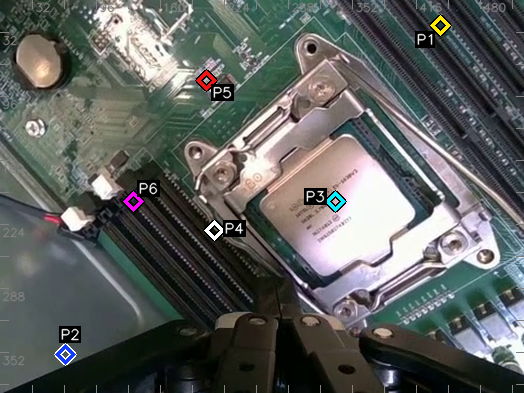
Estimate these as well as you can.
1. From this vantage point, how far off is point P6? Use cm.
17.0
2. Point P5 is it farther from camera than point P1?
yes
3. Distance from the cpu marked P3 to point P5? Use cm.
6.4
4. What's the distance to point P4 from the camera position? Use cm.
17.2
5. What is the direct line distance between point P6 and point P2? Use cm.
6.0
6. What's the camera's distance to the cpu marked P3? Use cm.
15.1
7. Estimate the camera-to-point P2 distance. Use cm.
14.5
